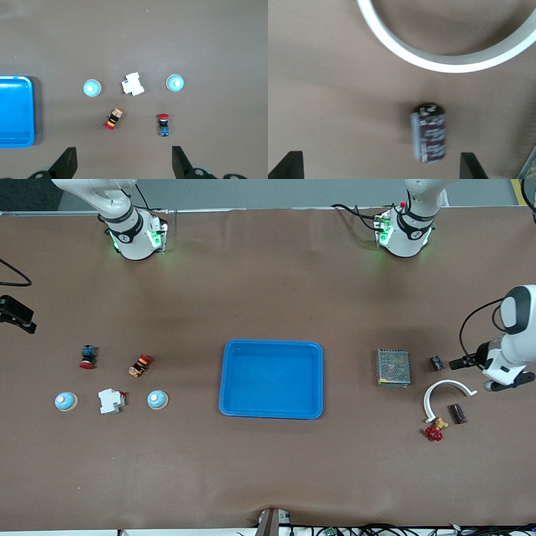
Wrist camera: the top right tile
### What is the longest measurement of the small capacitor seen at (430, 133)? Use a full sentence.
The length of the small capacitor seen at (430, 133) is about 53 mm.

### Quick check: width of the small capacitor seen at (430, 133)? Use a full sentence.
The true width of the small capacitor seen at (430, 133) is 30 mm.

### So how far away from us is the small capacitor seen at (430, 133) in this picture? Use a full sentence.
The camera sees the small capacitor seen at (430, 133) at a depth of 231 mm.

